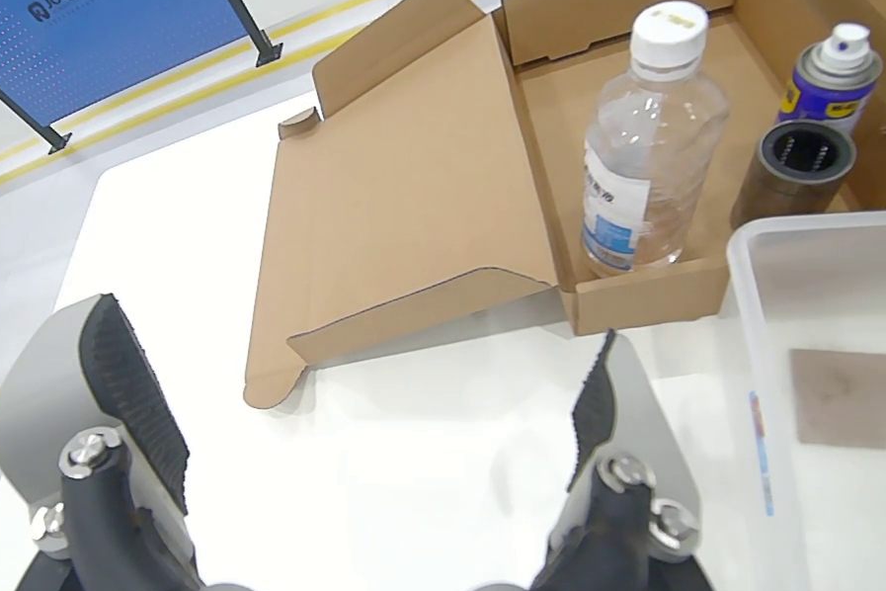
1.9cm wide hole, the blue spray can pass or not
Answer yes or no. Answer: No.
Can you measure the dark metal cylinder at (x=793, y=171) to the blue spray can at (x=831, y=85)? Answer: 5.3cm.
